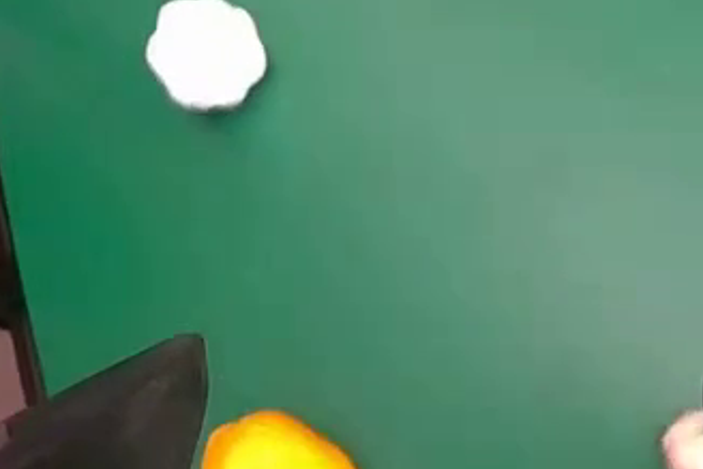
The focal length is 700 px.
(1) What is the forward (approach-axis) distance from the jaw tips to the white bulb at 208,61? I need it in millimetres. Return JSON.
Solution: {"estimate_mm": 269}
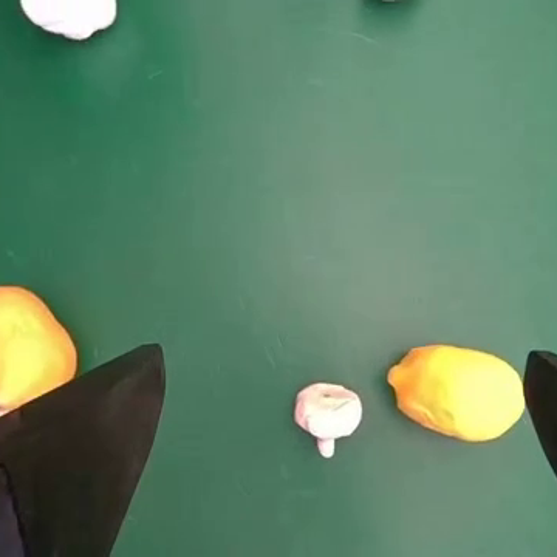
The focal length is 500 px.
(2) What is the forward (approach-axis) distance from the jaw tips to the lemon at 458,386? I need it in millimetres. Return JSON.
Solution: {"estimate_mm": 118}
